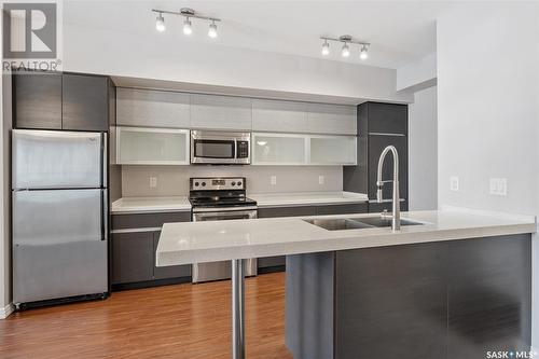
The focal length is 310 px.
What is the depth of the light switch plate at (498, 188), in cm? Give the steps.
Edge pixels: (488, 186), (507, 186)
Physical size ≈ 12.7 cm
Size in the image = 507 − 488 = 19 px
Depth = focal length × physical size ÷ size in the image = 310 × 12.7 ÷ 19 = 207.2 cm
